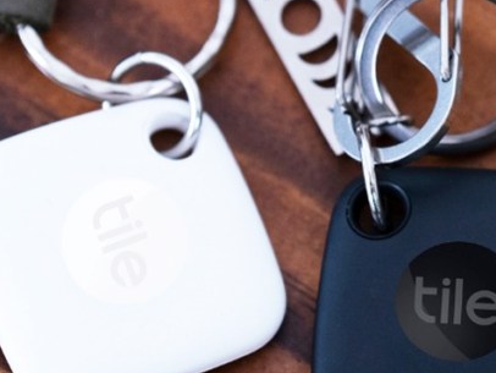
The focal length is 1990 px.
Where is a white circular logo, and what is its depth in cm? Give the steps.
Pixel: (125, 241)
Opposite edges: (67, 268), (182, 214)
Apparent size = sqrt((182 - 67)**2 + (268 - 214)**2) = 127 px
True size ~ 1.6 cm
Depth = focal length * true size / apparent size = 1990 * 1.6 / 127 = 25.1 cm
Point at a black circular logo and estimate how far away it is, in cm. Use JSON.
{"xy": [457, 301], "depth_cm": 25.2}
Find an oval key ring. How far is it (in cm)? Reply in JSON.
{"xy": [148, 86], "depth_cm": 27.0}
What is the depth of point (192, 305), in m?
0.26
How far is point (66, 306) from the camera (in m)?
0.25
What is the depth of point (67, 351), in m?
0.25
